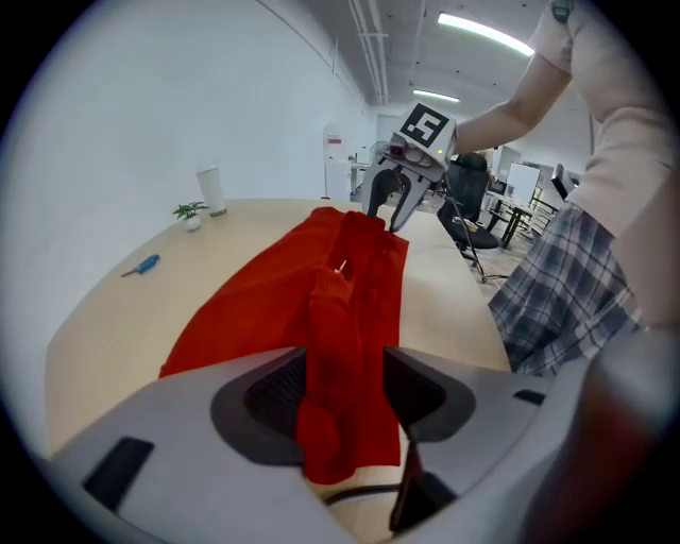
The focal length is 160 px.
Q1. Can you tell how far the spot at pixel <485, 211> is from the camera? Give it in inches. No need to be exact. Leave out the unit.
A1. 112

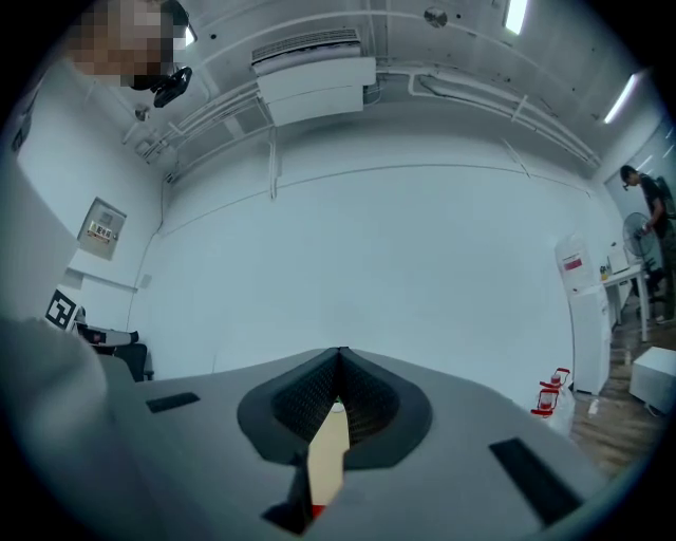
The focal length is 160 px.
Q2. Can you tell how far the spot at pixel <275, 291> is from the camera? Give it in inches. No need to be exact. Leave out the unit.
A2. 35

